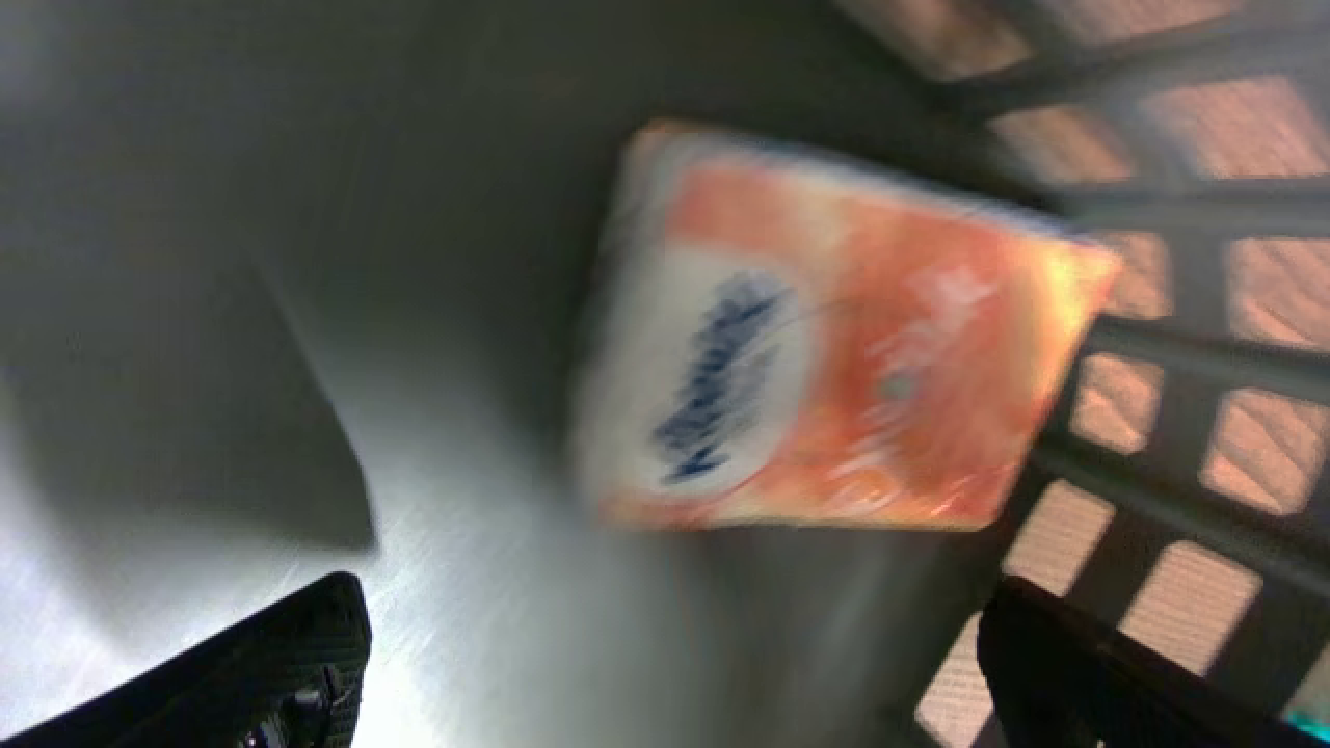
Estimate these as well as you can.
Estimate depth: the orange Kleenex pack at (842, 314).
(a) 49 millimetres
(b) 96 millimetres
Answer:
b
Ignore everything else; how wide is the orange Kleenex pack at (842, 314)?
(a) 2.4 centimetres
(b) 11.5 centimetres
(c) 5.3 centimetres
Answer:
c
